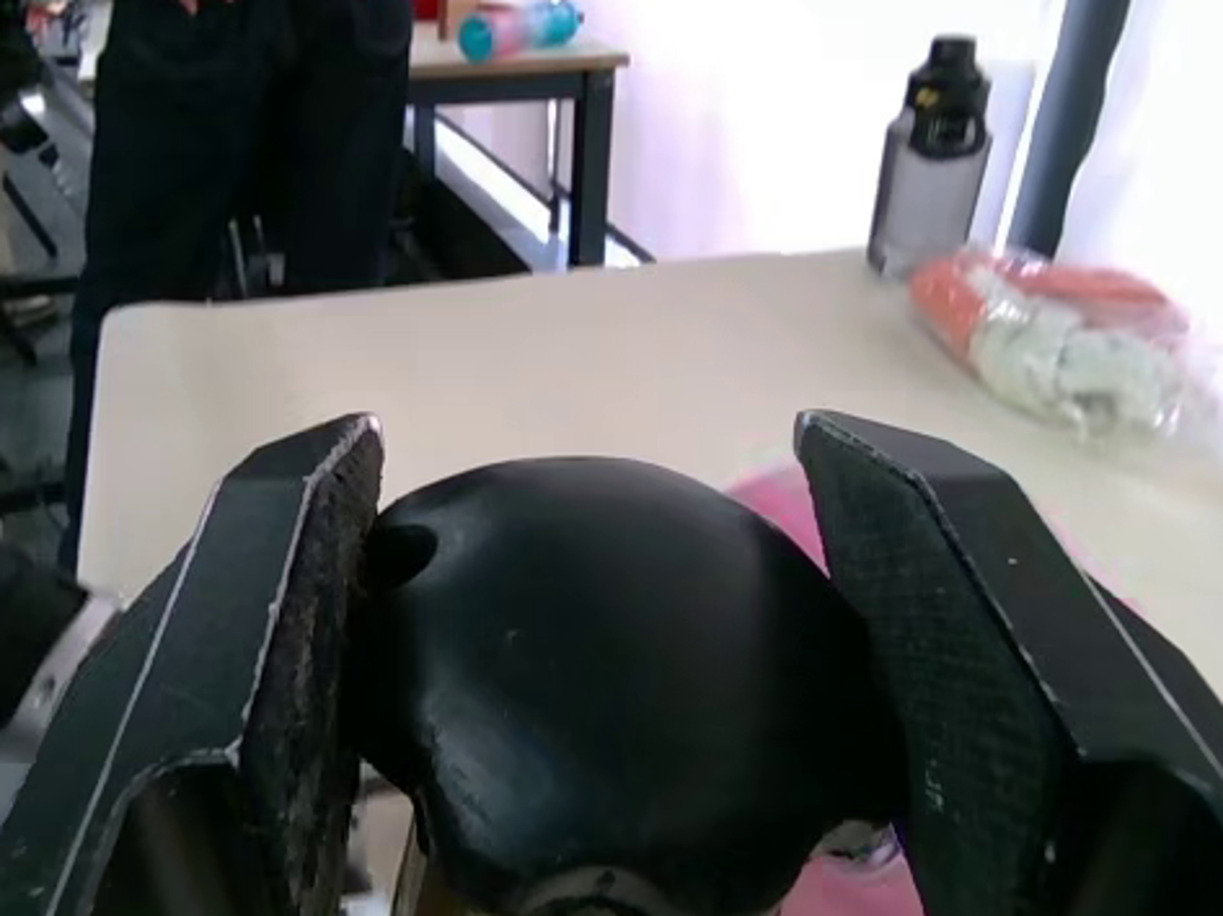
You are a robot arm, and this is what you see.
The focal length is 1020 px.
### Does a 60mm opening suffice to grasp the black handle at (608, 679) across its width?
yes

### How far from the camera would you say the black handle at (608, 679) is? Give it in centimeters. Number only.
6.9

